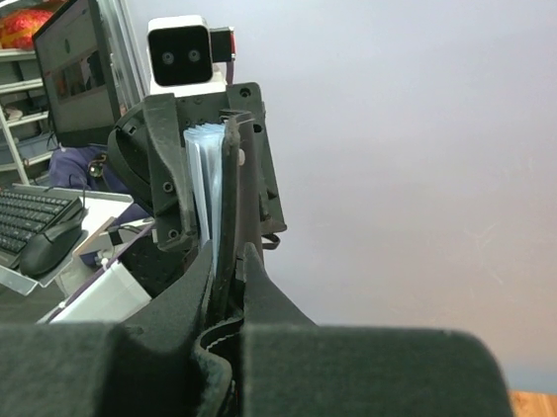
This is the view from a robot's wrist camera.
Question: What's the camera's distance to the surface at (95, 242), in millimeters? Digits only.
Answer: 576

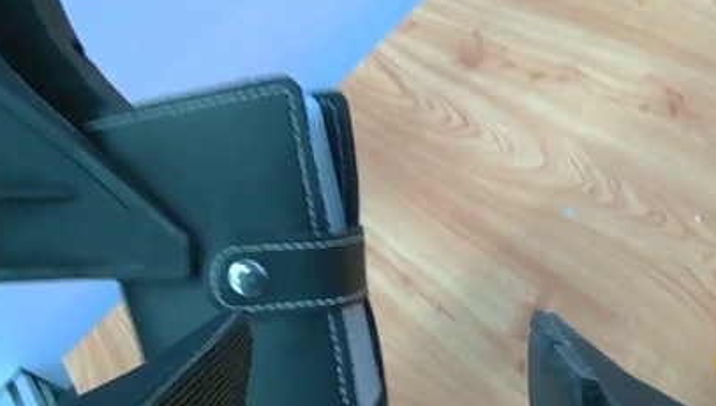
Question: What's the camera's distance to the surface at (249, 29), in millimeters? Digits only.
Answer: 673

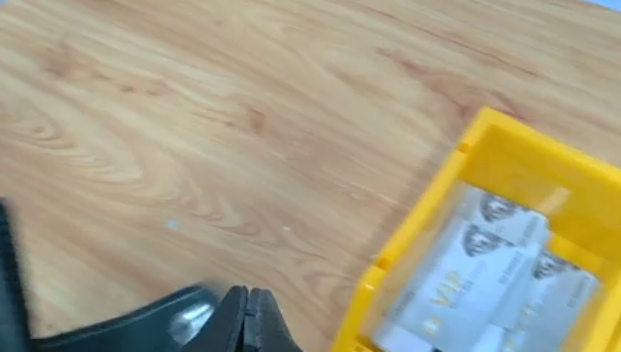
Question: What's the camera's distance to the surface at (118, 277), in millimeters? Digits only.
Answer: 422

